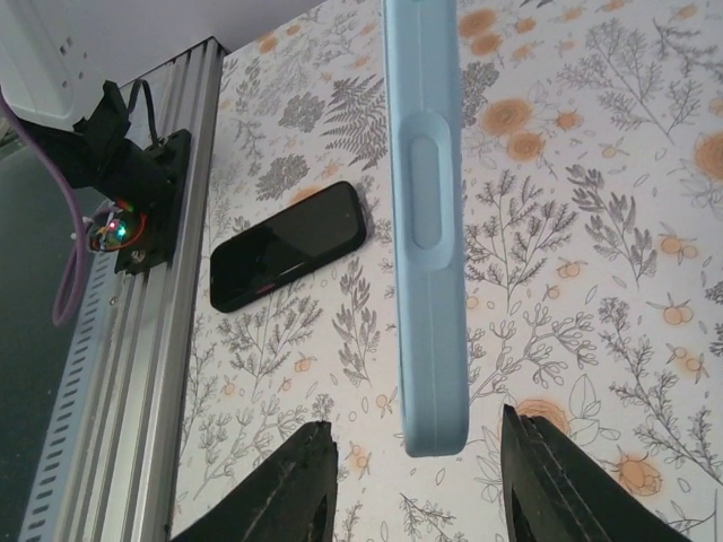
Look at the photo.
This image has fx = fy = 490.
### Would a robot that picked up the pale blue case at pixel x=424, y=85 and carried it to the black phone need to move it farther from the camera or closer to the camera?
farther

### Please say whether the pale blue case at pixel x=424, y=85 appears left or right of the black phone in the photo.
right

